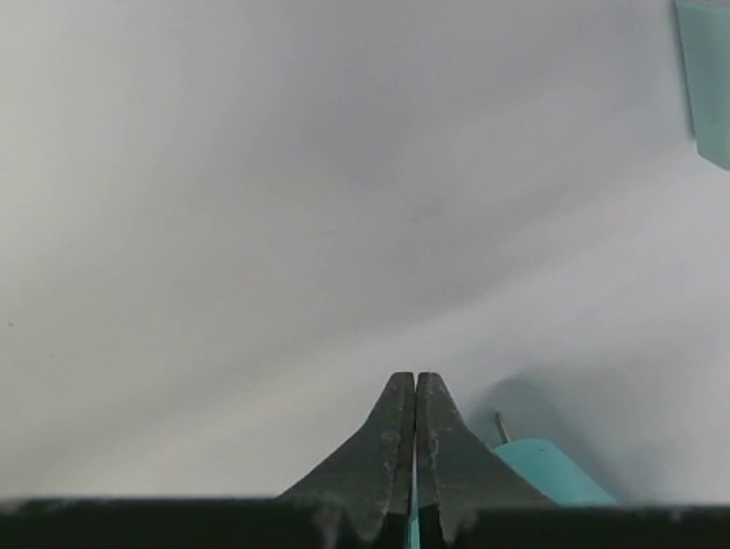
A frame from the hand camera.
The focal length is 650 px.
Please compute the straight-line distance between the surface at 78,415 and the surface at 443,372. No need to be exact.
11 centimetres.

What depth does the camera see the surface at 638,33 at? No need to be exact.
16 centimetres.

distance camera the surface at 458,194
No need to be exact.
17 centimetres.

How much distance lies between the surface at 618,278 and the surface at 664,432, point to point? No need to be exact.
7 centimetres.

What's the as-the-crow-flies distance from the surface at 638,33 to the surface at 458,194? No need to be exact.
6 centimetres.

